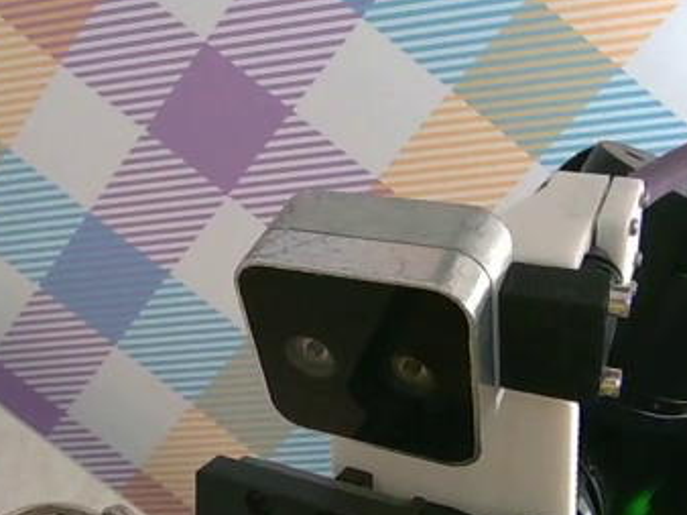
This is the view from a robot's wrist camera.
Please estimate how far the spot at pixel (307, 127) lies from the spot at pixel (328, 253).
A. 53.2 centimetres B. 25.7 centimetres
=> A.
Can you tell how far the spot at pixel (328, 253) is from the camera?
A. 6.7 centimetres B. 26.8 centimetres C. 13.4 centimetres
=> C.
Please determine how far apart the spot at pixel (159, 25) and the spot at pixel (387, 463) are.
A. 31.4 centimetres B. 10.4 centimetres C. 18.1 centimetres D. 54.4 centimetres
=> D.
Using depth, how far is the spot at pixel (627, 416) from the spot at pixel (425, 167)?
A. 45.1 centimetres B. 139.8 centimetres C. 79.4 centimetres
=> A.
